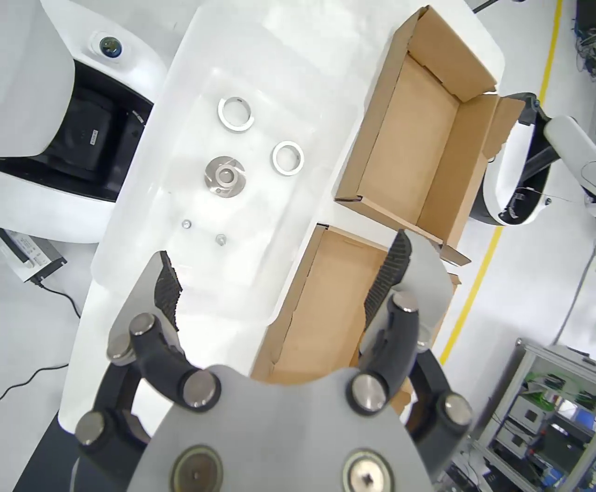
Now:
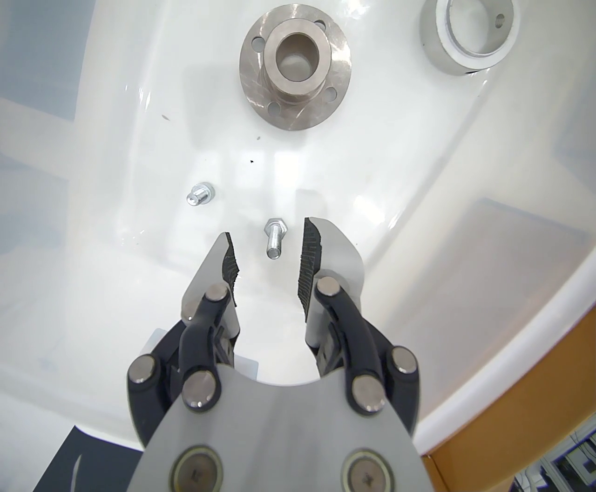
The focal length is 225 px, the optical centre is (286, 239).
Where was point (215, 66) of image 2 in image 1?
[192, 174]
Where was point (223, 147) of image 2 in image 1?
[194, 204]
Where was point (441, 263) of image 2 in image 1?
hidden
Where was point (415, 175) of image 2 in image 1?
[277, 213]
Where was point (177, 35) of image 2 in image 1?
[176, 162]
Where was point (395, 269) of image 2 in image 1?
[278, 256]
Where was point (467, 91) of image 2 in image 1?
[291, 181]
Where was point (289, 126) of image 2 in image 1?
[223, 196]
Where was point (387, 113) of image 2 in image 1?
[262, 190]
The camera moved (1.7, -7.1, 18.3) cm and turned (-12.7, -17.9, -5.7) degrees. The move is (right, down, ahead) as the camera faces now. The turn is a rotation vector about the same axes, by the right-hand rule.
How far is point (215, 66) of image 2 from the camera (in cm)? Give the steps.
In image 1: (192, 174)
Lens distortion: too large to triangulate
Depth by eye ≈ 11.4 cm
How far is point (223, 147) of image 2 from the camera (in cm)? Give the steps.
In image 1: (194, 204)
Lens distortion: small
Corrected for the turn = (194, 204) rotated by (12.7, 17.9, 5.7) degrees = (272, 149)
Shift in x = 272 − 223 = 49 px
Pixels from centre = 272 − 286 = -14 px
Depth = (focal length × move right − pixels from centre × move ahead) / shift = (225 × 1.7 − (-14) × 18.3) / 49 = (382.5 − (-256.2)) / 49 = 638.7 / 49 = 13.0 cm
